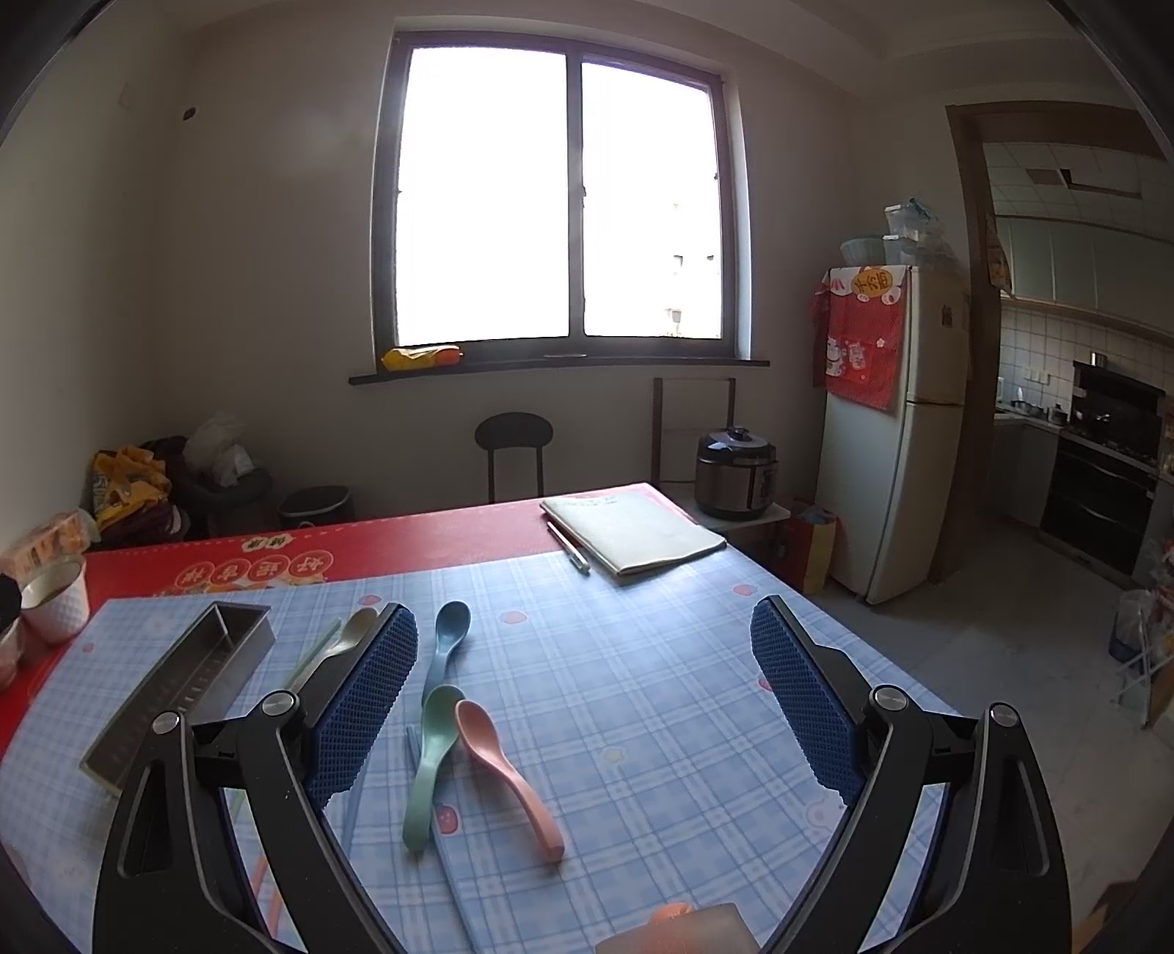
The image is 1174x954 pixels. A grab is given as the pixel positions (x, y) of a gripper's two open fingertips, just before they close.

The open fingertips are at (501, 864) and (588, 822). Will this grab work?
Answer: No

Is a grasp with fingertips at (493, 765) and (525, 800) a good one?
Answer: No

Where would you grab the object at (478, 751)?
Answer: [[482, 791], [533, 773]]

